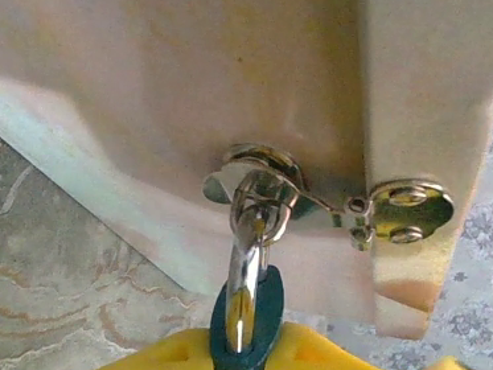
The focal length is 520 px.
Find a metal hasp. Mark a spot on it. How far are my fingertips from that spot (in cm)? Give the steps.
Where the fingertips would meet: at (235, 361), depth: about 9.3 cm
Metal hasp: at (399, 212), depth: about 7.3 cm
Forward = object depth - fingertip depth = 7.3 - 9.3 = -2.0 cm
Right of the fingertips: about 2.3 cm
Down from the fingertips: about -2.8 cm
Straight-line distance = sqrt(forward^2 + right^2 + down^2) = sqrt((-2.0)^2 + 2.3^2 + (-2.8)^2) = 4.1 cm
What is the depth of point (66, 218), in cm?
12.4
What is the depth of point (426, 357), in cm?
62.4
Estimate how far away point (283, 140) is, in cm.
7.5
